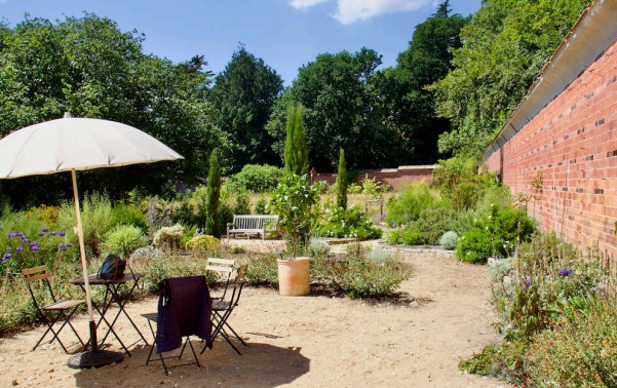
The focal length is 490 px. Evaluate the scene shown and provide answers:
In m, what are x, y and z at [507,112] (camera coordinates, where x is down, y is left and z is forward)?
(-3.45, -8.43, 20.46)

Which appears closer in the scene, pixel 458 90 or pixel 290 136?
pixel 290 136

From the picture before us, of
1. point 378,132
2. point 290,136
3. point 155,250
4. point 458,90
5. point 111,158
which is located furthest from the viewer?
point 378,132

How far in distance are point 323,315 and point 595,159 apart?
352cm

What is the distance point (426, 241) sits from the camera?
12084 millimetres

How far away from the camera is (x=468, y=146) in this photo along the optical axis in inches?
988

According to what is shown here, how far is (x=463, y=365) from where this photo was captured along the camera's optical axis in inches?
161

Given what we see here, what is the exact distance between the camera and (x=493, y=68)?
20.9 meters

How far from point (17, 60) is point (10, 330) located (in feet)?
44.2

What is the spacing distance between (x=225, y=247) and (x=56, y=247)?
9.75 feet

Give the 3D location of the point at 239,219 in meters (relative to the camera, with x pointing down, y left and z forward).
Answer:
(0.80, 2.19, 15.78)

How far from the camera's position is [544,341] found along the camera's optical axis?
3.10m

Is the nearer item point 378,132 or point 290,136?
point 290,136

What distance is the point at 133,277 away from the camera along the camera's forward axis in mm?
4984

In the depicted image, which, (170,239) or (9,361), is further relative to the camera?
(170,239)

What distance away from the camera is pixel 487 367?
3.93 meters

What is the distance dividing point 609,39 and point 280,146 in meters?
33.2

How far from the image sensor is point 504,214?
30.7ft

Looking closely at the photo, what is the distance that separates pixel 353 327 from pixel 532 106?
5.48 m

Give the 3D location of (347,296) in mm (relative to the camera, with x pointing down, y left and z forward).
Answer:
(1482, -569, 7093)

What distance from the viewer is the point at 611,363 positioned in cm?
239

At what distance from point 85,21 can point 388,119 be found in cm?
2541

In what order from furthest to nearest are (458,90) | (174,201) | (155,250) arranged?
(458,90), (174,201), (155,250)
